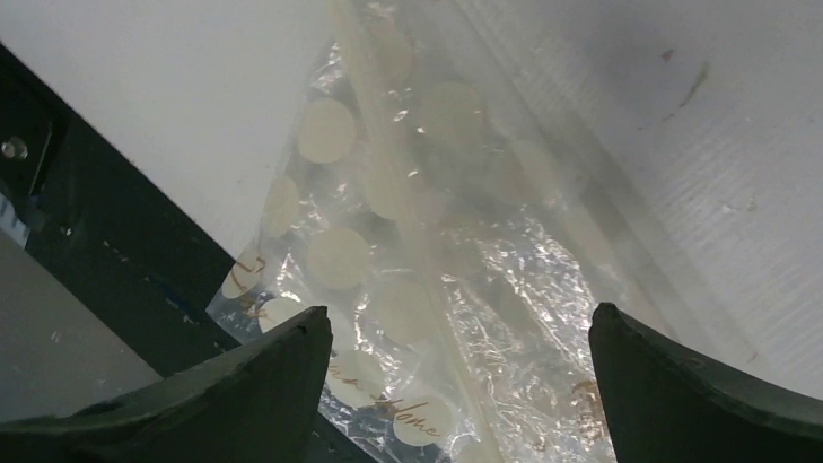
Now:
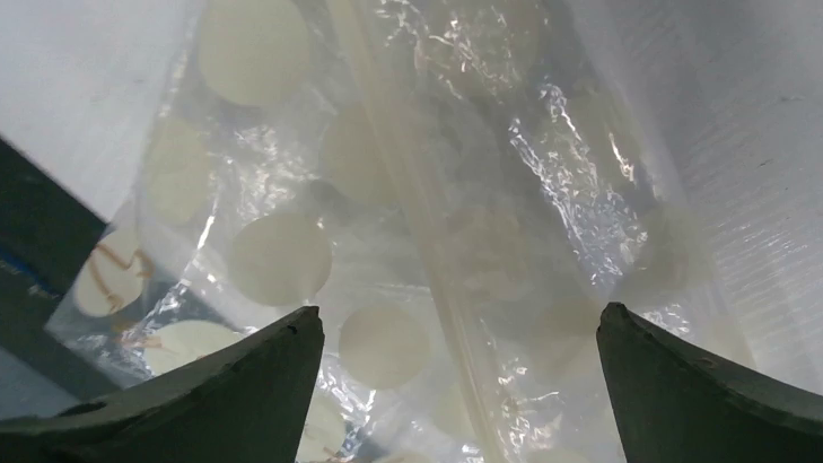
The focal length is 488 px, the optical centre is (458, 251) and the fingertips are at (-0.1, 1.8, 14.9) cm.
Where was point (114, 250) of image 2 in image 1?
[243, 263]
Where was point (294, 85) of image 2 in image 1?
[348, 150]
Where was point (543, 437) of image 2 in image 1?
[517, 399]
